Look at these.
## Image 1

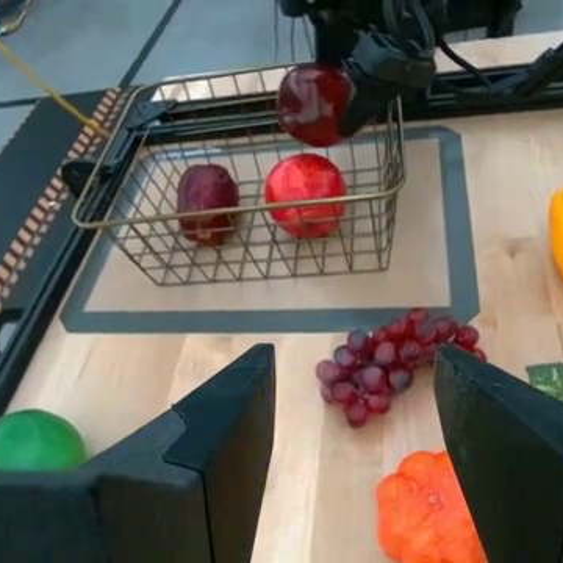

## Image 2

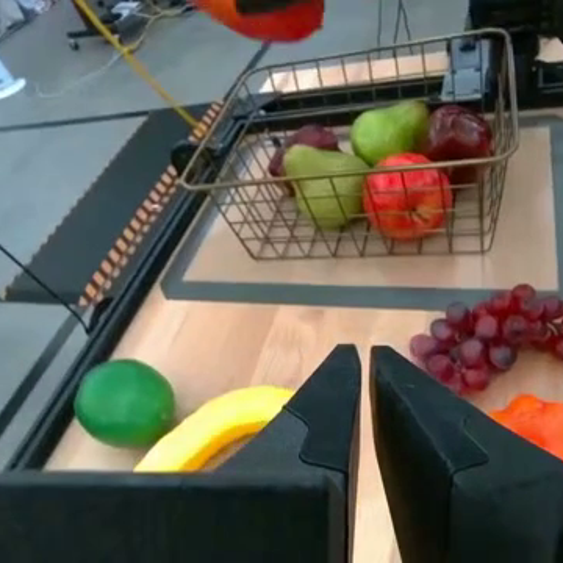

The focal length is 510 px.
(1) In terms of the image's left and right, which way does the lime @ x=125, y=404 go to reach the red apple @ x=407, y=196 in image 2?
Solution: right
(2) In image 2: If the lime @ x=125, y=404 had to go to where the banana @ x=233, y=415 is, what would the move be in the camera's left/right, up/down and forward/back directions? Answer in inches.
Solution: 3.2 right / 0.3 down / 0.0 back
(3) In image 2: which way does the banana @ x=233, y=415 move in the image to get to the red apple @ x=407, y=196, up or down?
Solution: up
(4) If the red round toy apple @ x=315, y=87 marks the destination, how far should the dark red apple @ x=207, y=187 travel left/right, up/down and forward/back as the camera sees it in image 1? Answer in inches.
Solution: 4.3 right / 2.7 up / 3.3 back
